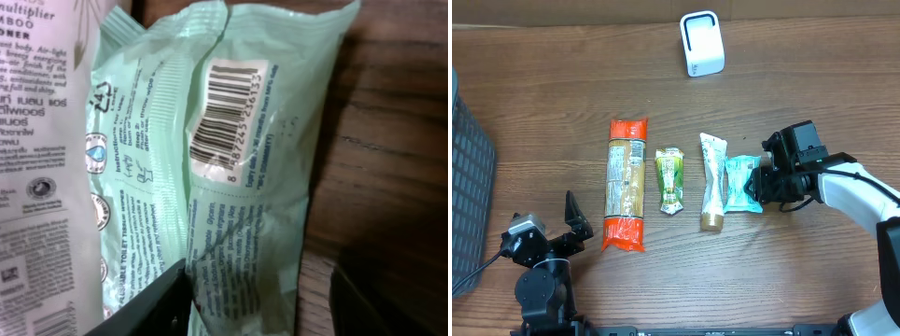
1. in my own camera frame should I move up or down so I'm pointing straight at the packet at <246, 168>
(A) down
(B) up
B
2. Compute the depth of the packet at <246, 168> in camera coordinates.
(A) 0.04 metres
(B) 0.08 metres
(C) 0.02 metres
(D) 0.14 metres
B
